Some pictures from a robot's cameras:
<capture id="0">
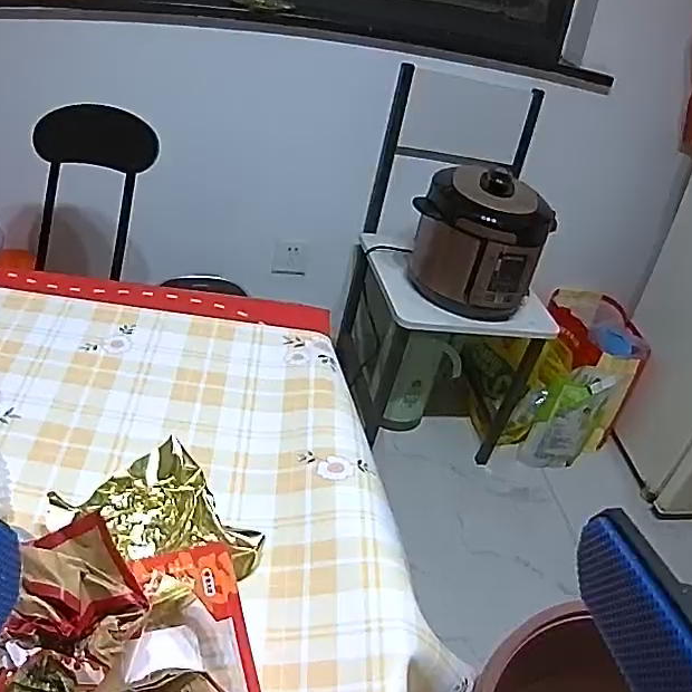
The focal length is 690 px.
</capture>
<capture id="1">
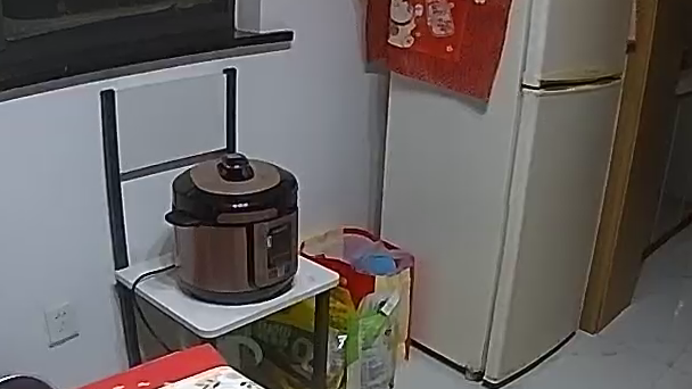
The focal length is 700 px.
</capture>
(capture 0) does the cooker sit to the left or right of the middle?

Right

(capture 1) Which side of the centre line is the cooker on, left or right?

Left

